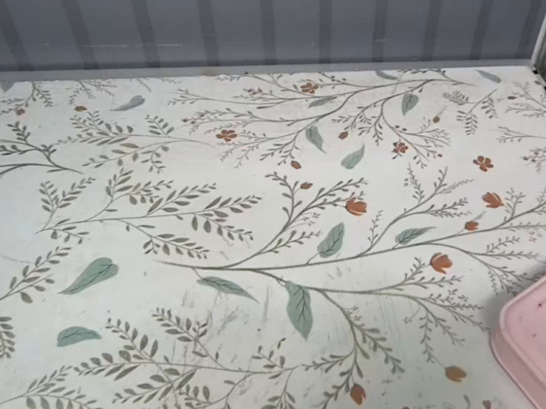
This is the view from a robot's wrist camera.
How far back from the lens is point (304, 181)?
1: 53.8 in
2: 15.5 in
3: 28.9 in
2
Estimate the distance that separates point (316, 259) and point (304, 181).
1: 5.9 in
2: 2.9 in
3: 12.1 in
2
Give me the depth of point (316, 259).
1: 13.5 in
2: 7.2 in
1
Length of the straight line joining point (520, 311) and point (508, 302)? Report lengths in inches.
0.3 in.
